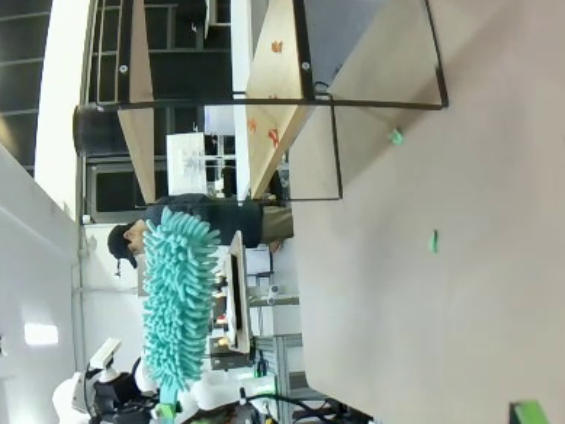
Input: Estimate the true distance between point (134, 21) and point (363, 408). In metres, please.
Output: 0.679
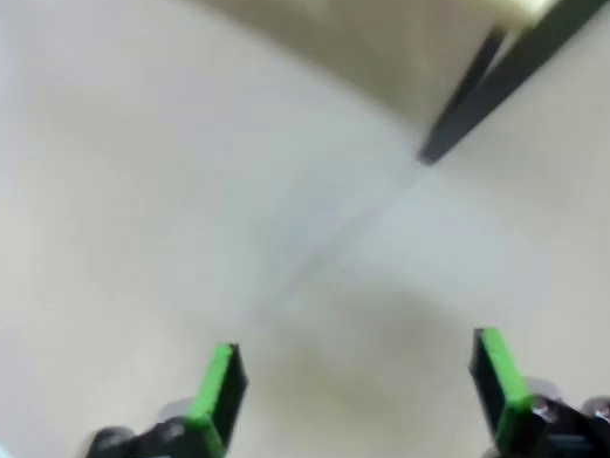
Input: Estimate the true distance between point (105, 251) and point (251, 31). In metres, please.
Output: 0.169
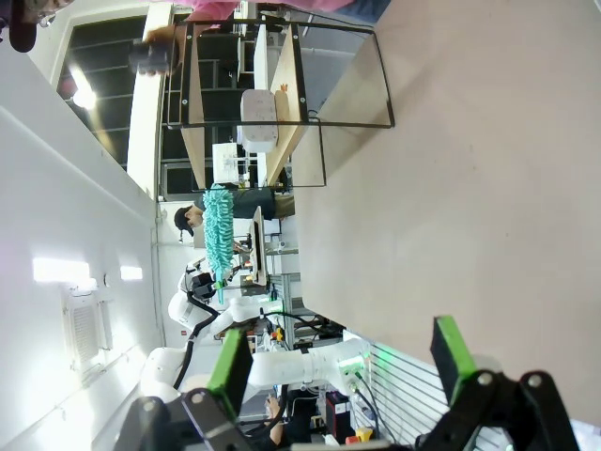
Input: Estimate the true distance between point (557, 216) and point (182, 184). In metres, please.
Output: 5.379
